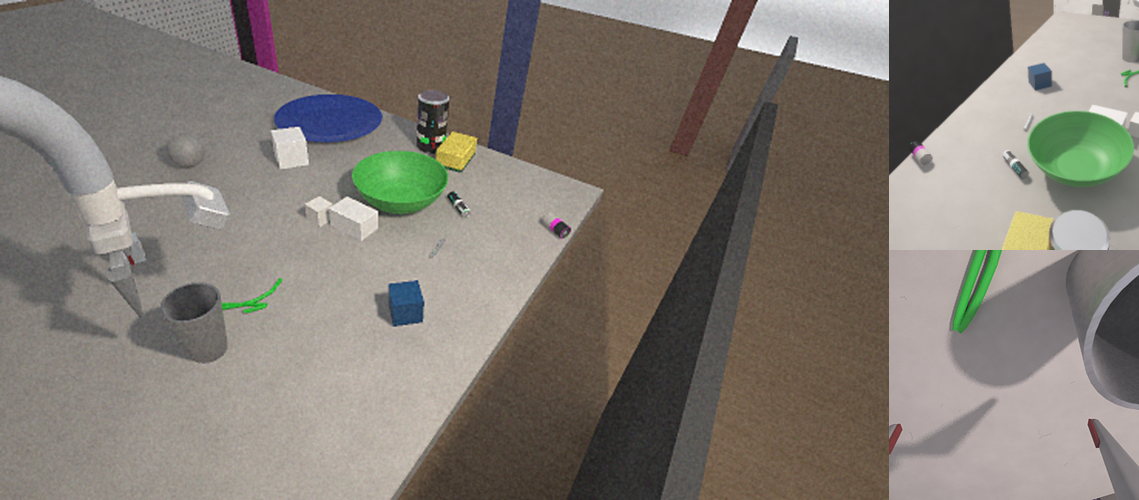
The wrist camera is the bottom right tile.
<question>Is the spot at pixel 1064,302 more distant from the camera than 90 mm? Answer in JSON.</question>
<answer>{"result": true}</answer>
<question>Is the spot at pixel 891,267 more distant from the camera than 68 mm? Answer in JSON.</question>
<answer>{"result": true}</answer>
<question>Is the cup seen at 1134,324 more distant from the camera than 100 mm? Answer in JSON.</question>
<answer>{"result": true}</answer>
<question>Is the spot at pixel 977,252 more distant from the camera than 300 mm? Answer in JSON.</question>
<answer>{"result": false}</answer>
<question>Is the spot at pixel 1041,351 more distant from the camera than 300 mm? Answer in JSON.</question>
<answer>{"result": false}</answer>
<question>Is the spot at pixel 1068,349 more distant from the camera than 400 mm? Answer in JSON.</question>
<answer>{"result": false}</answer>
